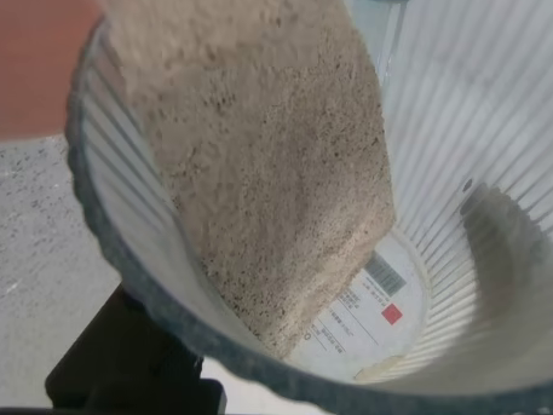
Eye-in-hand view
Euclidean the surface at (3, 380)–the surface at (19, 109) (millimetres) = 439
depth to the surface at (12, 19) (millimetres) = 111
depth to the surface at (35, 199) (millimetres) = 250
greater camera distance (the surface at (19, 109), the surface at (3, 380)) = surface at (3, 380)
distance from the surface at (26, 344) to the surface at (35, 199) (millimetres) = 230
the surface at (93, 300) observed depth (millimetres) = 477
